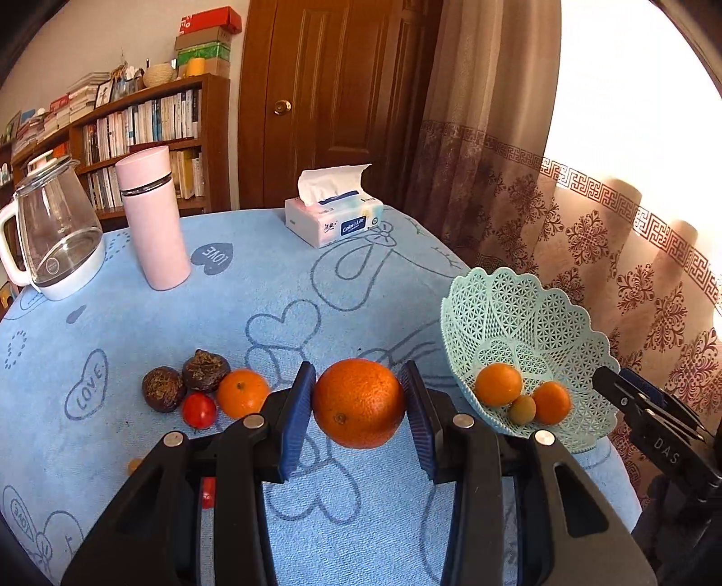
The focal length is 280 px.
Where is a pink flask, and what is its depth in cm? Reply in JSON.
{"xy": [153, 217], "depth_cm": 22.2}
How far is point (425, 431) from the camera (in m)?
0.08
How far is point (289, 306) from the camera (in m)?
0.28
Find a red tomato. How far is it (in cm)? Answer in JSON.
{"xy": [198, 409], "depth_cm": 16.0}
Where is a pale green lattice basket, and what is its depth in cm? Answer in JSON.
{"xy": [496, 289], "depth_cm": 28.6}
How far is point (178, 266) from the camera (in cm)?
27.5
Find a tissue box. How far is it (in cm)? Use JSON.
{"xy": [334, 217], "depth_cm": 36.2}
